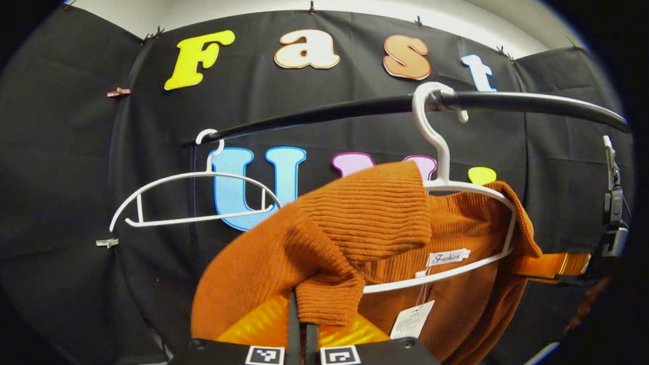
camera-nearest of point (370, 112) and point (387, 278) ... point (387, 278)
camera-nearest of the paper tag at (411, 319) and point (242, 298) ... point (242, 298)
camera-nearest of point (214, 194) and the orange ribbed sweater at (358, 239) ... orange ribbed sweater at (358, 239)
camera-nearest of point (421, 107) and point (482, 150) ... point (421, 107)
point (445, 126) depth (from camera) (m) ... 0.72
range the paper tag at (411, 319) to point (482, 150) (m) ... 0.82
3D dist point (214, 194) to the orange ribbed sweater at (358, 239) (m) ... 0.68
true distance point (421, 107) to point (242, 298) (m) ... 0.19
